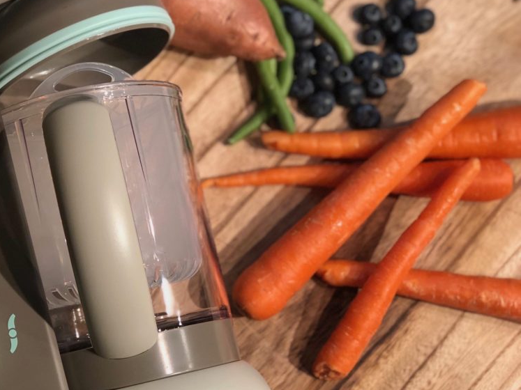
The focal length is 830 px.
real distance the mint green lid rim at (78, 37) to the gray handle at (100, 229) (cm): 11.3
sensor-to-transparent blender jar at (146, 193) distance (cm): 40.7
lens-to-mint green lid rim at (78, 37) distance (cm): 39.9
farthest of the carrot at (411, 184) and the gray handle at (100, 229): carrot
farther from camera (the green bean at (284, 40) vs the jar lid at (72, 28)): green bean
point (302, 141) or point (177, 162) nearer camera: point (177, 162)
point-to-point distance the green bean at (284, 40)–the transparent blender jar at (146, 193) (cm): 19.8
